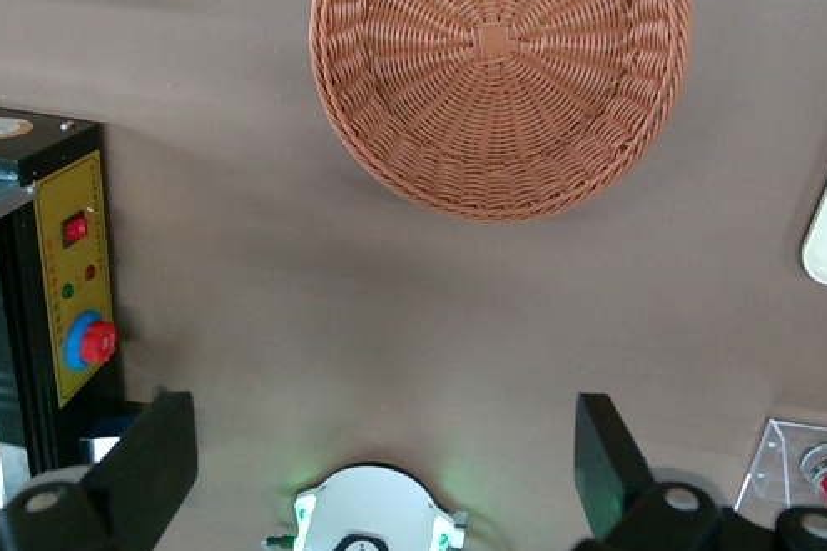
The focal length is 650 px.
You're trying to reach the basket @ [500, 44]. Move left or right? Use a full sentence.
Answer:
The lateral correction needed for the basket @ [500, 44] is to the right.
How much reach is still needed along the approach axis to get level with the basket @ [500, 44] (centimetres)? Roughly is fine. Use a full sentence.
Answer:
Counting only the direction the gripper points, the basket @ [500, 44] is ahead of the jaw tips by 40 cm.
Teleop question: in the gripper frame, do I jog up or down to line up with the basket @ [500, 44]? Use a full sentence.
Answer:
In the gripper's own frame, pointing straight at the basket @ [500, 44] requires the gripper to move up.
